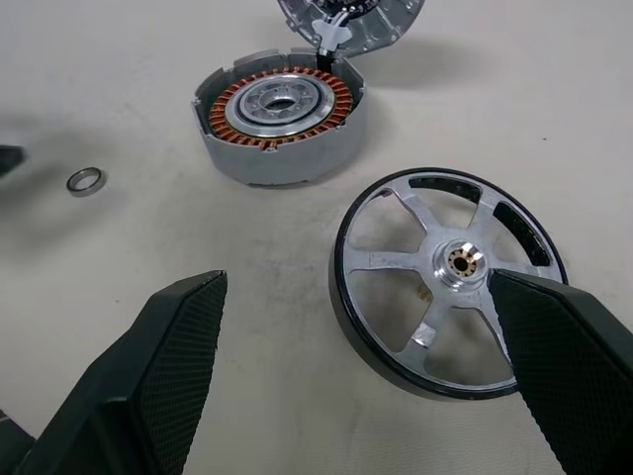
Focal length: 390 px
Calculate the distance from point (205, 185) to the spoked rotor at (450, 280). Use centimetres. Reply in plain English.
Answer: The direct distance between point (205, 185) and the spoked rotor at (450, 280) works out to 13.1 cm.
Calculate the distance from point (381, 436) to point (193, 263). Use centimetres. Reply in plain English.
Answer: The direct distance between point (381, 436) and point (193, 263) works out to 10.4 cm.
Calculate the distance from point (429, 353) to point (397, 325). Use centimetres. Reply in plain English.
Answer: The direct distance between point (429, 353) and point (397, 325) works out to 1.5 cm.
